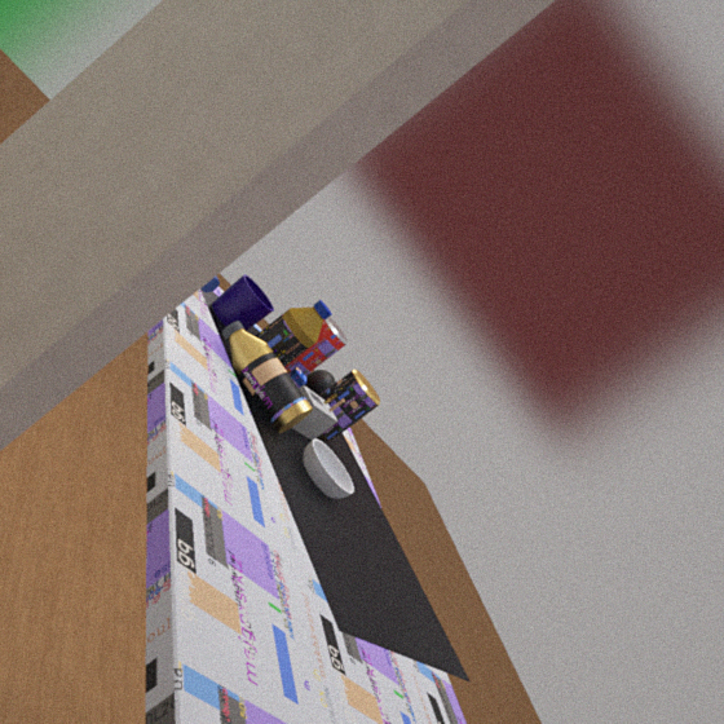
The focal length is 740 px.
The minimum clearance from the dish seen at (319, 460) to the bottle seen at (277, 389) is 32mm.
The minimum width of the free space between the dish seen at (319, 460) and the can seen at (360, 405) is 110mm.
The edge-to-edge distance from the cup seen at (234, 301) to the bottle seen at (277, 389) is 79mm.
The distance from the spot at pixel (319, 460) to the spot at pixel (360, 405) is 204mm.
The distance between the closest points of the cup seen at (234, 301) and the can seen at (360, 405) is 159mm.
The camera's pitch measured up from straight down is 82°.
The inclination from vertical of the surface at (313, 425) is 0°.
